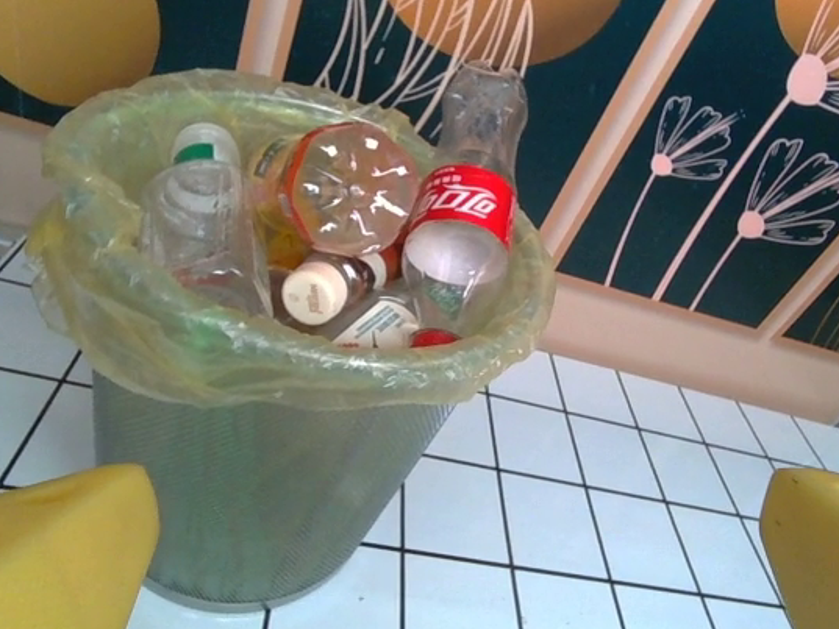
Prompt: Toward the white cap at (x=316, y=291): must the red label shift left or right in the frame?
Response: Left

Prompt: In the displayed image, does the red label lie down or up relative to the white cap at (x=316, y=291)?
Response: Up

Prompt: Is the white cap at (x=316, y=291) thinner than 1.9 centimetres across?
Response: No

